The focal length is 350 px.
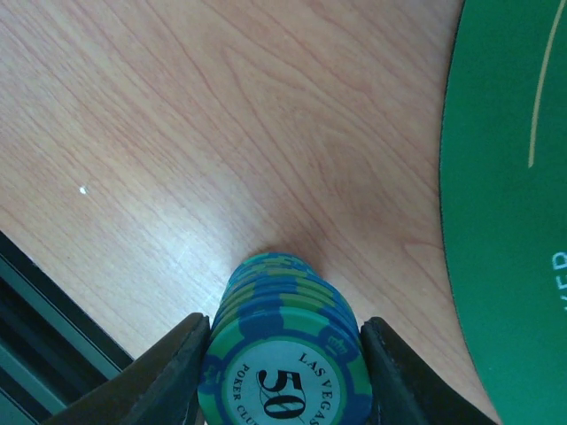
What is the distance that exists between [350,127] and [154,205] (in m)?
0.089

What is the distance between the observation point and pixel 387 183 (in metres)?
0.145

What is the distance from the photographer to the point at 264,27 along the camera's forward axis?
0.456ft

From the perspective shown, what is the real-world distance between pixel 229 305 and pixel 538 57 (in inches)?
5.86

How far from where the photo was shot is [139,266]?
0.153 meters

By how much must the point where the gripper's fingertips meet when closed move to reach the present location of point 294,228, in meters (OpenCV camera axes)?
(0.003, -0.027, 0.053)

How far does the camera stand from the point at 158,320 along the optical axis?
6.13 inches

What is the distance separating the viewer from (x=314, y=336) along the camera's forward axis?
3.05 inches

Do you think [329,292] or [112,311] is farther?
[112,311]

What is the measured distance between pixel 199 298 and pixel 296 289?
0.260ft

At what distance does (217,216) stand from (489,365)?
13.6 centimetres

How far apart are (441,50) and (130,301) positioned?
16.9 cm

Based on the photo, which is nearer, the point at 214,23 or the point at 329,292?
the point at 329,292

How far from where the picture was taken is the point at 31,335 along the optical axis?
162 mm

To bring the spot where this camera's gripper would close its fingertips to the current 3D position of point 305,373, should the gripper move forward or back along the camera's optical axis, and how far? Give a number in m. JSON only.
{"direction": "back", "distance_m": 0.017}

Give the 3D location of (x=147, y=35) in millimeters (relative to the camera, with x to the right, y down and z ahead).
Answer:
(-56, -72, 141)

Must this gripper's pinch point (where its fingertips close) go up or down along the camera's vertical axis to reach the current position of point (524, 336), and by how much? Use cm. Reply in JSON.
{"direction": "down", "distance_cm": 2.1}

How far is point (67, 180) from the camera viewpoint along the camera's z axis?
0.489ft

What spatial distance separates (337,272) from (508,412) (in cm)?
10.0

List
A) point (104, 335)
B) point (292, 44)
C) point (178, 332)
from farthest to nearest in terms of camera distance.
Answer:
point (104, 335)
point (292, 44)
point (178, 332)

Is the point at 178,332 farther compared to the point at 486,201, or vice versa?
the point at 486,201

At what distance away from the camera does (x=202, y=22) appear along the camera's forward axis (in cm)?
14.0

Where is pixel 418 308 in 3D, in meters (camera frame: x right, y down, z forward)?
(0.059, 0.042, 0.151)

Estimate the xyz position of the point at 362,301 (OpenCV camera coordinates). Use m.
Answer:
(0.034, 0.039, 0.151)

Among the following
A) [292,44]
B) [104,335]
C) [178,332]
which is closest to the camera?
[178,332]

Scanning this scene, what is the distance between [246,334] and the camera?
7.7 cm

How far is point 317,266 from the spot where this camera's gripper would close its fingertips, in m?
0.058
